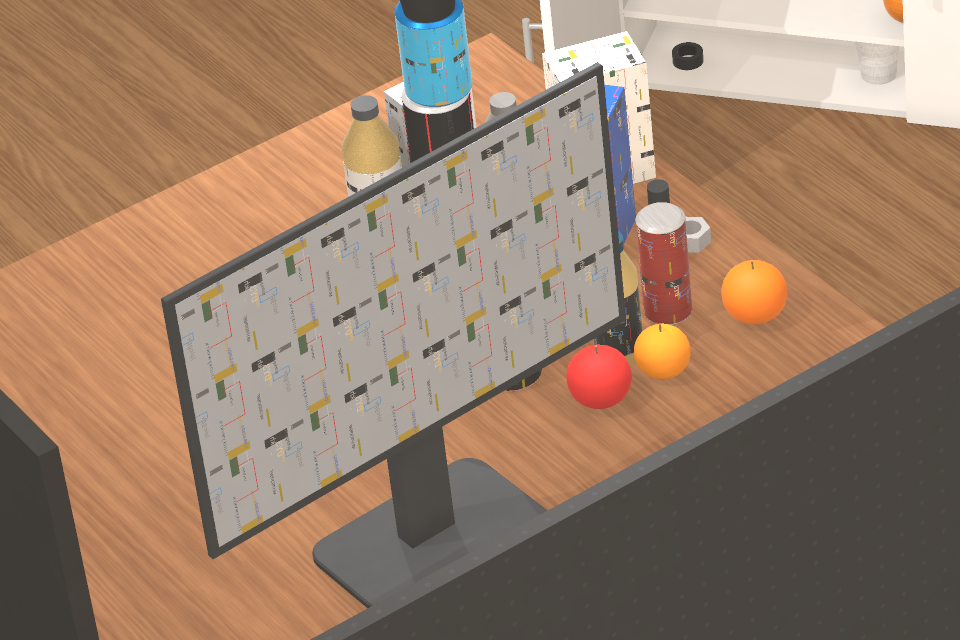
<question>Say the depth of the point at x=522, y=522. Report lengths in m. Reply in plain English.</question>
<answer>It's roughly 4.12 metres from the lens.</answer>
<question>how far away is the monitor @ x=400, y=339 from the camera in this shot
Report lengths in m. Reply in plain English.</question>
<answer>Roughly 3.94 metres.</answer>
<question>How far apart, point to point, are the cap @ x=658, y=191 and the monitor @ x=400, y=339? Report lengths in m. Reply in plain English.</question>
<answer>0.65 metres</answer>
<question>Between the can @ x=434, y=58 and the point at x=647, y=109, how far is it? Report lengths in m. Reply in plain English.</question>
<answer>I'd say 0.32 metres.</answer>
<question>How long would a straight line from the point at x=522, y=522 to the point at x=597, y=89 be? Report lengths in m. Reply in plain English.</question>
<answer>Roughly 0.47 metres.</answer>
